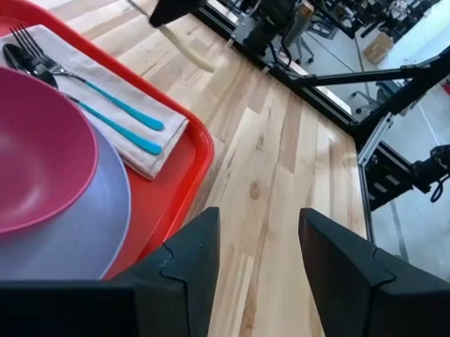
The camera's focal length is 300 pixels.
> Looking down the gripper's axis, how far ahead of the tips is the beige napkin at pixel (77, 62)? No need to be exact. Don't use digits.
thirty-three centimetres
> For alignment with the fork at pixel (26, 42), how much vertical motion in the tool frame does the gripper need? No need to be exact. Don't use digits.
up by eight centimetres
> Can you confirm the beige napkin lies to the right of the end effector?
no
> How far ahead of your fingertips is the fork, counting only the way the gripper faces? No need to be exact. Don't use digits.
thirty centimetres
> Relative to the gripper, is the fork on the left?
yes
